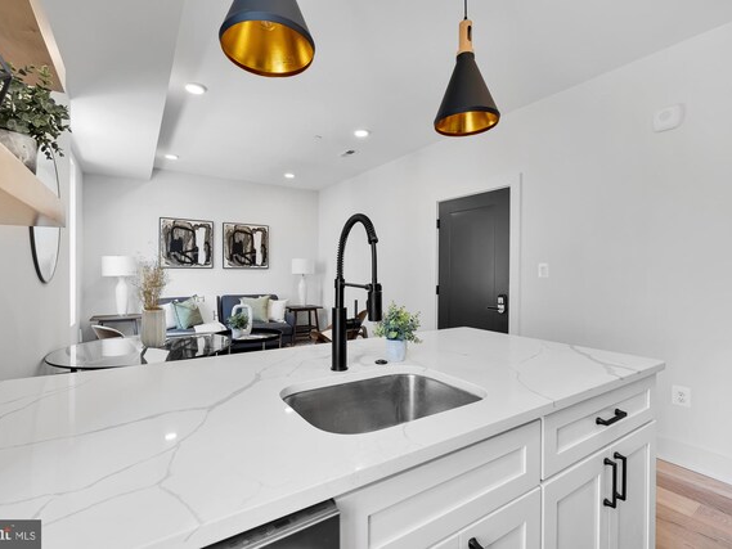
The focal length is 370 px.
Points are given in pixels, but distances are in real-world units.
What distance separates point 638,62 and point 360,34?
189 centimetres

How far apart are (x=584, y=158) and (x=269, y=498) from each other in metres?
3.10

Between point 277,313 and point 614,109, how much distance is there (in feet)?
14.9

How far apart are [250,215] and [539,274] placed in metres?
4.42

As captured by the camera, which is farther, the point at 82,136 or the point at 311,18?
the point at 82,136

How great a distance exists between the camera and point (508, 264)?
327 cm

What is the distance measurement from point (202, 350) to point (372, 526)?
6.91ft

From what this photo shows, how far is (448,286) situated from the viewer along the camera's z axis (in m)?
3.88

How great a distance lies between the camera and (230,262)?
562cm

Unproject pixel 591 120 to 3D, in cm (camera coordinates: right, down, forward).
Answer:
(167, -115, 272)

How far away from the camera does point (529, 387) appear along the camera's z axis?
104cm

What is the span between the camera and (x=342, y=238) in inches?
49.8

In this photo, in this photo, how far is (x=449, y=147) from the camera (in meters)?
3.86

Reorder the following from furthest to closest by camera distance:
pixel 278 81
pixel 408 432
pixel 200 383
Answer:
pixel 278 81 → pixel 200 383 → pixel 408 432

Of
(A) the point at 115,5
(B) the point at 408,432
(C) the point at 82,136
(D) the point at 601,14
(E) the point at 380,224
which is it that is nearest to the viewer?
(B) the point at 408,432

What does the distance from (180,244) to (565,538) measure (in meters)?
5.42

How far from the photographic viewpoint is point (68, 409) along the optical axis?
0.84 meters

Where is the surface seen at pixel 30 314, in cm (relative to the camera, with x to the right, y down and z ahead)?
(-165, 20, 179)

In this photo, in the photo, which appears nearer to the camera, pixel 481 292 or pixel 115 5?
pixel 115 5

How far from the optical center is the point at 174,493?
530mm

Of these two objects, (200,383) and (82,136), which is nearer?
(200,383)

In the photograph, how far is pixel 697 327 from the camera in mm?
2236

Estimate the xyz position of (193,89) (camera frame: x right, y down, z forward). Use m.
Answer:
(-1.35, -1.45, 2.86)
